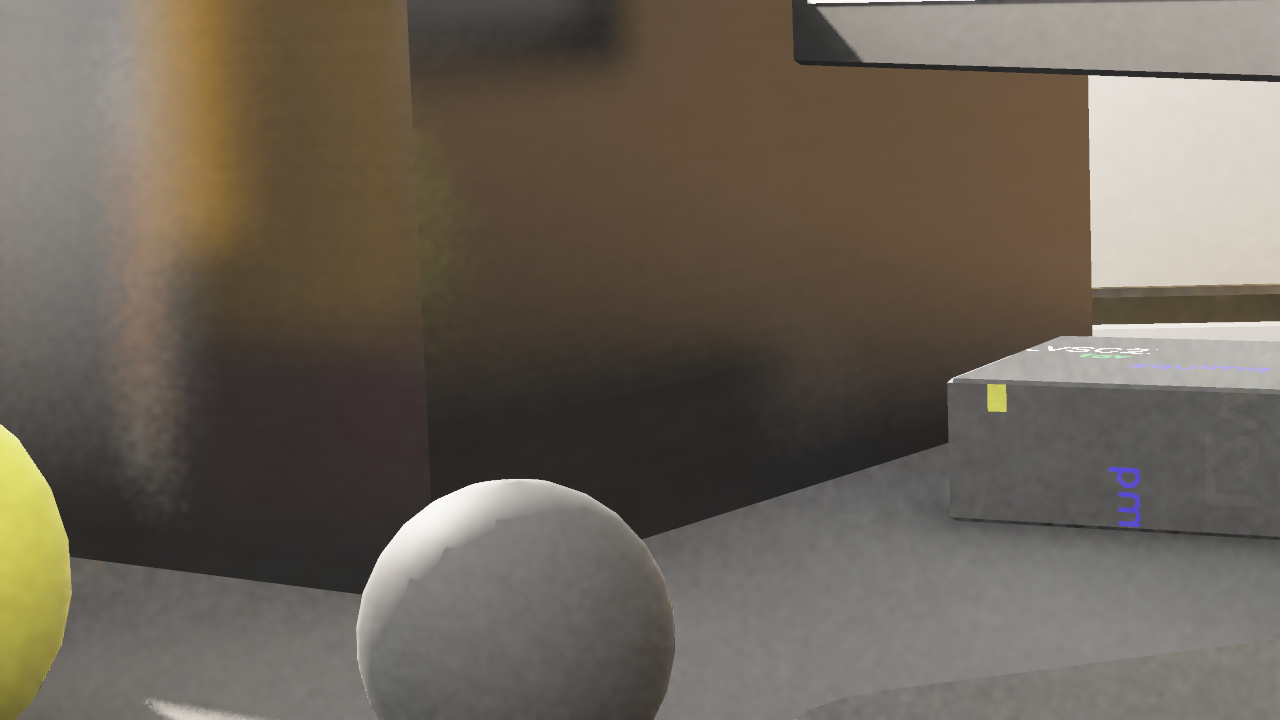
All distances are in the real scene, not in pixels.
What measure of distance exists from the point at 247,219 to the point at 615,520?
16.3 centimetres

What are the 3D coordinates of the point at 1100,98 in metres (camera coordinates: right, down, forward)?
(0.256, -0.146, 1.529)

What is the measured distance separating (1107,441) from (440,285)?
0.444 ft

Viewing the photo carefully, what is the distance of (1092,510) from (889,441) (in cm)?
9.1

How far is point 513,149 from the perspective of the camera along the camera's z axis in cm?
50.2

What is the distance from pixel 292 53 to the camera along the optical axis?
1.617 feet

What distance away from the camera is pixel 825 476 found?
1.953 feet

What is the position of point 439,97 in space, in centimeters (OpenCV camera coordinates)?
(-3.5, -4.6, 48.4)

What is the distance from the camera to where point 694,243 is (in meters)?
0.550

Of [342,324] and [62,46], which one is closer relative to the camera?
[342,324]

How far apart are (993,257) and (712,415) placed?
0.399ft

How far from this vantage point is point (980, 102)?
64.3cm

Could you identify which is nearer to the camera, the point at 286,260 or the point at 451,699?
the point at 451,699

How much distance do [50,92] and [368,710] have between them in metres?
0.170

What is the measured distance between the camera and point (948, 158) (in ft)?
2.074

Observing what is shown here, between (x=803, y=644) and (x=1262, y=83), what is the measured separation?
3.703 ft

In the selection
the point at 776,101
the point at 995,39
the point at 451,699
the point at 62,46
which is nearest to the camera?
the point at 451,699

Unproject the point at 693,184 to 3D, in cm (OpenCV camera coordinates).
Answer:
(1.1, -3.5, 54.9)

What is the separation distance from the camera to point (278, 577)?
0.512 m

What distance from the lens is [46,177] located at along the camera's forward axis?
0.535m

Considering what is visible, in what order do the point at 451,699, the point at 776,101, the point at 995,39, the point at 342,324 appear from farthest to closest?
the point at 776,101 → the point at 342,324 → the point at 995,39 → the point at 451,699

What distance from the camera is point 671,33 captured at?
0.541 m

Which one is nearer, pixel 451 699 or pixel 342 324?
pixel 451 699
